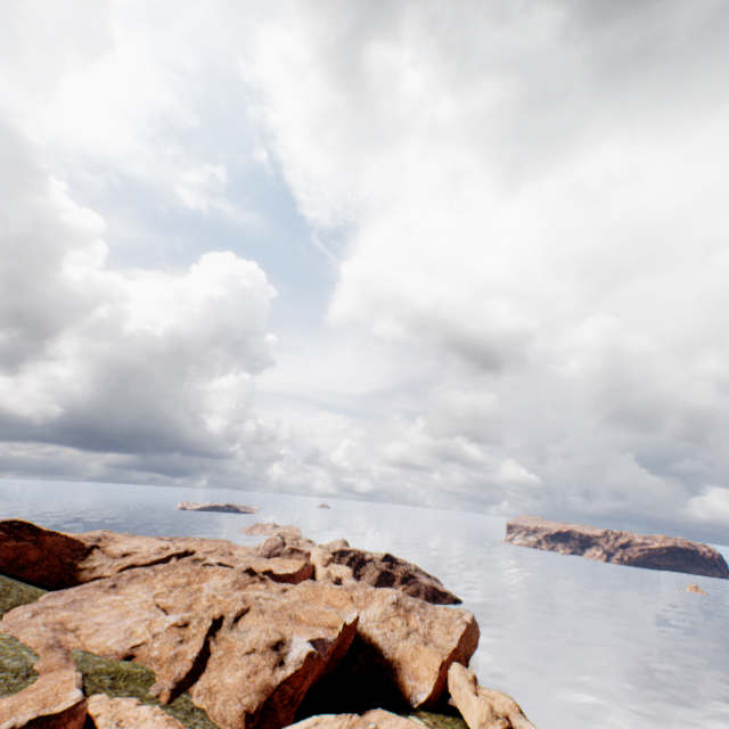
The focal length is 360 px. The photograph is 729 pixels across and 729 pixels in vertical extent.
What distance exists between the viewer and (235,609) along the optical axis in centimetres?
4319

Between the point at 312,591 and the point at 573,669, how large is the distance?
49390mm

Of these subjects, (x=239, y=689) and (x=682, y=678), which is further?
(x=682, y=678)

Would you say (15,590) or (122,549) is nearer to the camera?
(15,590)

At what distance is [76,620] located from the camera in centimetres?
3731

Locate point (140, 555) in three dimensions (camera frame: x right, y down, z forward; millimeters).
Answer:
(-43138, 36771, 70250)

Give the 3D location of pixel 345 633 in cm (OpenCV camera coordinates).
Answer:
(-233, 3344, 4525)

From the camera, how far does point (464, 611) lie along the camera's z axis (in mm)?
63375

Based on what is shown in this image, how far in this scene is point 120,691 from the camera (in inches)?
1109

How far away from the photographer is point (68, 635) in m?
35.0

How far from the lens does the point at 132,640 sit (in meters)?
35.6

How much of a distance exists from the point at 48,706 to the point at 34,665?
8945 millimetres

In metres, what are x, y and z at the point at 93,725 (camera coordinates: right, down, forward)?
(-17.20, 22.92, 23.17)

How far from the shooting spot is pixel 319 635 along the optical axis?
131 feet

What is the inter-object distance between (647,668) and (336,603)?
62240 mm

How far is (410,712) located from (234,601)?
24.6 meters

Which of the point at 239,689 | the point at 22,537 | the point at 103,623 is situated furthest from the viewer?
the point at 22,537

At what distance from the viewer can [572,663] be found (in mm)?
65750

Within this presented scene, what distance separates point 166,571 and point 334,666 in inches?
1193

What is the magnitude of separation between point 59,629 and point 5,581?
17264 mm

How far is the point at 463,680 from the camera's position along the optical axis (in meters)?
46.6

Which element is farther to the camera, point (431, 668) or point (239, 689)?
point (431, 668)

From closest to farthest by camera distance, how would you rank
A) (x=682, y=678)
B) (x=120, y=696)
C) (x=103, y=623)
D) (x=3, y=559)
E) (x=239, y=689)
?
(x=120, y=696), (x=239, y=689), (x=103, y=623), (x=3, y=559), (x=682, y=678)
